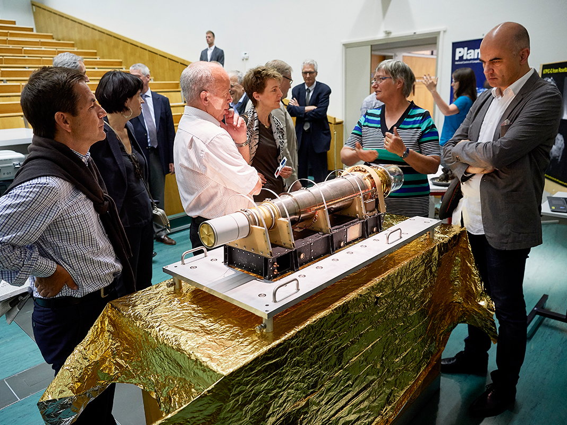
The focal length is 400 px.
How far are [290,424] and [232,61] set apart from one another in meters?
8.28

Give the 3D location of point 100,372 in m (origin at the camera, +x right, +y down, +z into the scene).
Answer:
(-0.54, 0.47, 1.18)

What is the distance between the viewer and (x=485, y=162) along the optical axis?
1.60m

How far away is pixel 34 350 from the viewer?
2.44 m

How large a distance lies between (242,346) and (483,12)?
18.8 ft

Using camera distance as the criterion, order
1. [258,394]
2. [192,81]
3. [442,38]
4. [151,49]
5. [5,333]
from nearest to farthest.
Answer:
[258,394], [192,81], [5,333], [442,38], [151,49]

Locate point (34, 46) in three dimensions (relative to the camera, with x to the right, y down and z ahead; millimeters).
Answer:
(-5423, -3614, 8794)

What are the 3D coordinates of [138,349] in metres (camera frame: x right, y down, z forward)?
(-0.41, 0.39, 1.14)

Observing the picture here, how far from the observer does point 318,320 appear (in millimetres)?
1055

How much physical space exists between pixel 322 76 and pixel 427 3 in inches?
81.7

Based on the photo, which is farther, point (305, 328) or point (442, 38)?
point (442, 38)

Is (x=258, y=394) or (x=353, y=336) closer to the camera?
(x=258, y=394)

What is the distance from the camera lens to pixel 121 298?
4.01ft

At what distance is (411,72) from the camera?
6.90 feet

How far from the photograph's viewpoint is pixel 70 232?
3.97 feet

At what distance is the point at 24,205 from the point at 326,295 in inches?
34.0

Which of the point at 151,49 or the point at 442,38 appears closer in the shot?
the point at 442,38

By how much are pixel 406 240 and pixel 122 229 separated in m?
1.01

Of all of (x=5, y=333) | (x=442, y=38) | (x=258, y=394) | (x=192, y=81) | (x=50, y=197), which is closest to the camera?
(x=258, y=394)

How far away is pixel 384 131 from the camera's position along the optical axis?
7.05 feet

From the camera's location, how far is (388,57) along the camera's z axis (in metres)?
6.81

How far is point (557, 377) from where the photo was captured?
202 cm

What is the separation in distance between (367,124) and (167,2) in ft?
27.6
